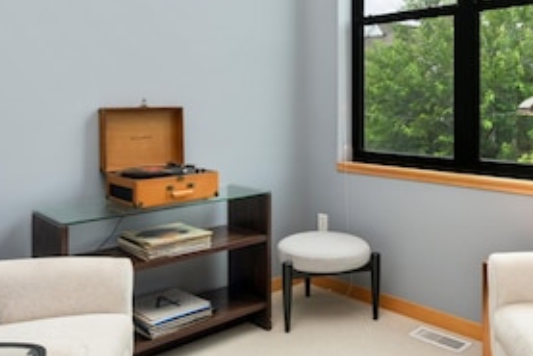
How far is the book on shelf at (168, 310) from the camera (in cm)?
251.0
